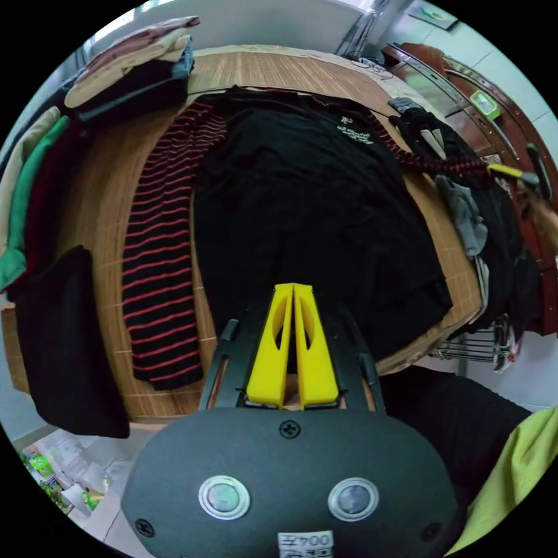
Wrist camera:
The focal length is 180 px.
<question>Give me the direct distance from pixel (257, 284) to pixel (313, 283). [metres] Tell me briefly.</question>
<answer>The distance is about 0.10 metres.</answer>
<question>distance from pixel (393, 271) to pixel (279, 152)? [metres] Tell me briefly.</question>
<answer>Just about 0.37 metres.</answer>
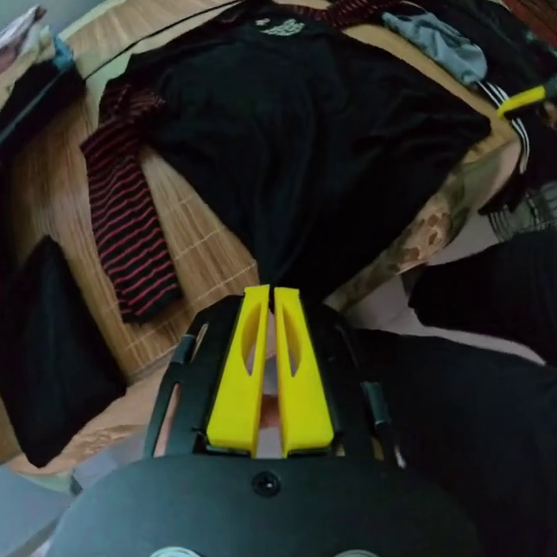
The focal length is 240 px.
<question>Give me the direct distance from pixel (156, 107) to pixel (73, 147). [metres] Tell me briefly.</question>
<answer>The distance is about 0.28 metres.</answer>
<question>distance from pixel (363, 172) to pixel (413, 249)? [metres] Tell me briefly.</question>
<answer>Just about 0.19 metres.</answer>
